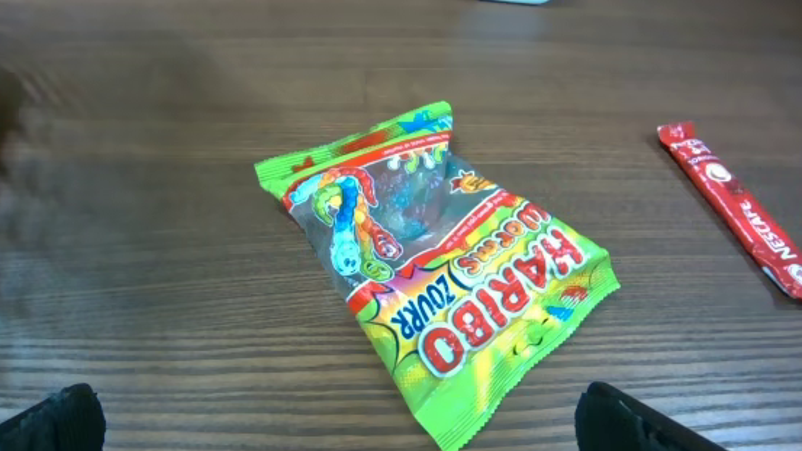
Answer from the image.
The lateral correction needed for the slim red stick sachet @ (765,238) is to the right.
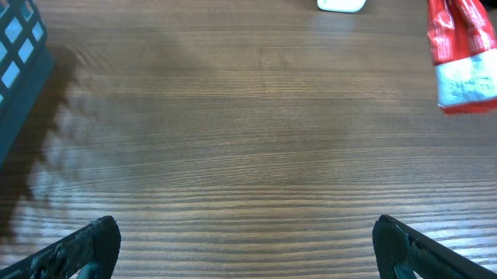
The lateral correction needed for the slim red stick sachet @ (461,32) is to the right.
